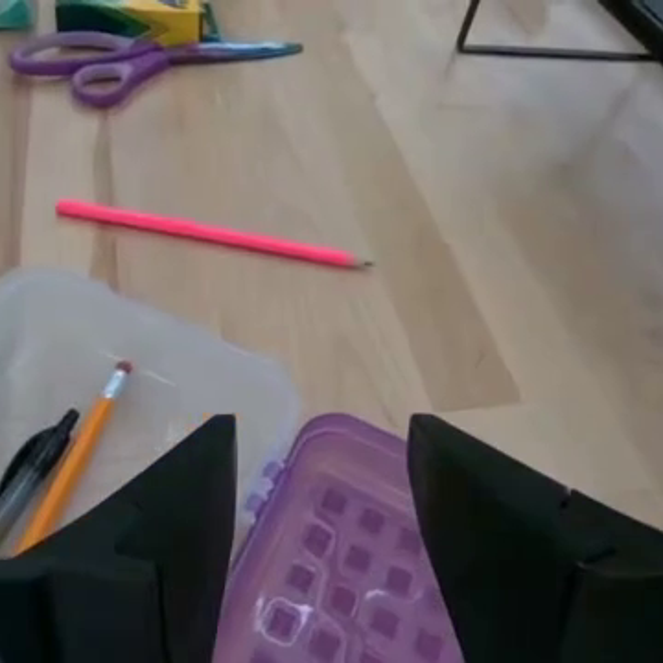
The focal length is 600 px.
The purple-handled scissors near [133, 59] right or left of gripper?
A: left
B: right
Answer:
A
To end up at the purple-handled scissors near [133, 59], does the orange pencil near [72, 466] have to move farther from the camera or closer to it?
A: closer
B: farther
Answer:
B
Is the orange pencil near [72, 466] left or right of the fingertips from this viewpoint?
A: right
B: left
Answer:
B
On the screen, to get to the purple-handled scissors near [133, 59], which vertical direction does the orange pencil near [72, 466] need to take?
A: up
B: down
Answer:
A
